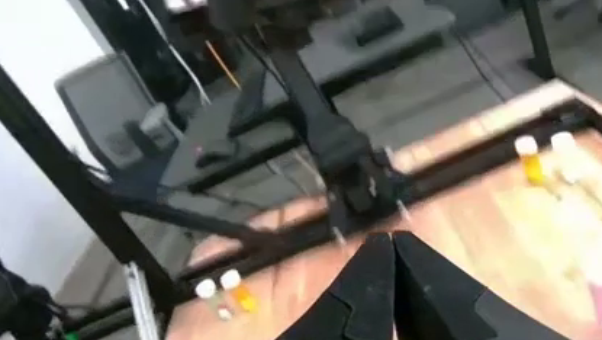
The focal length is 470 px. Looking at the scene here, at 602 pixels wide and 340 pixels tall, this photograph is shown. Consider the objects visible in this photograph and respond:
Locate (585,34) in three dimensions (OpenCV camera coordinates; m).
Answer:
(1.815, -0.868, 2.807)

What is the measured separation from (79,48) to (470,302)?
151.77 inches

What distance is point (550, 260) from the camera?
1.659ft

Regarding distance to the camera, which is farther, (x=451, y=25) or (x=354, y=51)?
(x=354, y=51)

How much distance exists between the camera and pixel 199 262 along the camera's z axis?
2.809 feet

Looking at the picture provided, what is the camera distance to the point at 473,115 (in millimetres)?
2590

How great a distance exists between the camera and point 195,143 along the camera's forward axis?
1298 millimetres

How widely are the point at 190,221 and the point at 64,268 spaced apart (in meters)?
2.81

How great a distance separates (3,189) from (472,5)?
336.6cm

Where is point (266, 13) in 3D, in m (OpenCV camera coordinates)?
(-0.025, -0.119, 0.362)

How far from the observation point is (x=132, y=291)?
758mm

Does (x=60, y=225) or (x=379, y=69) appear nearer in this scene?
(x=379, y=69)

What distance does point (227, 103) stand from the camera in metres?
1.48

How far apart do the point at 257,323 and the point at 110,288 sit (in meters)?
2.59

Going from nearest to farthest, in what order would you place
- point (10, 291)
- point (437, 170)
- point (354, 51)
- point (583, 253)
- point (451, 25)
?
point (583, 253) < point (437, 170) < point (10, 291) < point (451, 25) < point (354, 51)

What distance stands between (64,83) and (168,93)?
3.306 ft

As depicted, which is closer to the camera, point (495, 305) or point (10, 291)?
point (495, 305)

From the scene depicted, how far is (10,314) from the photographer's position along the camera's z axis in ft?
2.65

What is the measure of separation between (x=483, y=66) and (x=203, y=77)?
78.00 inches

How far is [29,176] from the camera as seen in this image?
3.04m

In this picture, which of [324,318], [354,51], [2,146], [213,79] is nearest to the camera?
[324,318]

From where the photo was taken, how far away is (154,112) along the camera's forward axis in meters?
2.70

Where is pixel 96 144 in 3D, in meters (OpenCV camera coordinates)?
(-1.153, -0.146, 2.812)
